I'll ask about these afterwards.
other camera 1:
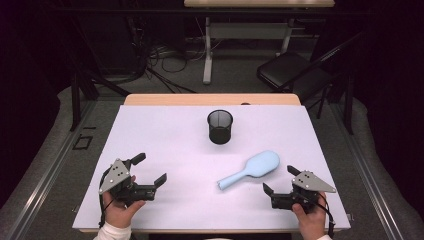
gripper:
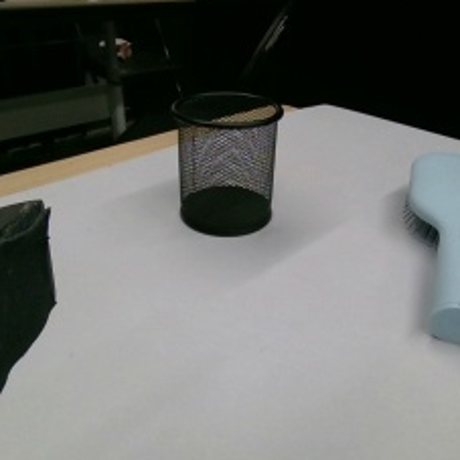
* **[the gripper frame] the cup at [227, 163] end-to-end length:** 5.0 in.
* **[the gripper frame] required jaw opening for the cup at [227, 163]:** 3.0 in.
